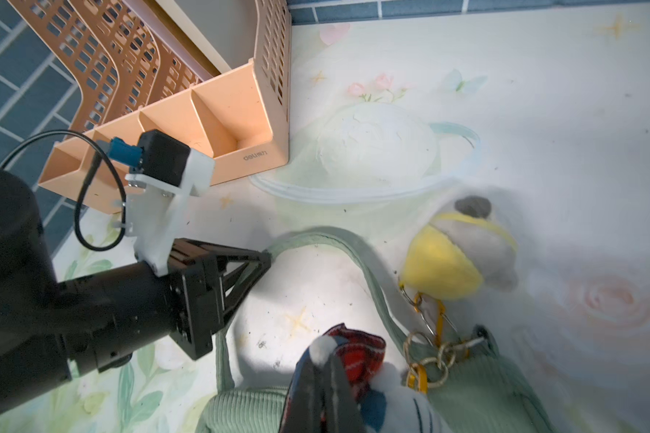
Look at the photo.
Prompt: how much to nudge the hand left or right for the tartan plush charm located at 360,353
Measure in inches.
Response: right by 0.6 inches

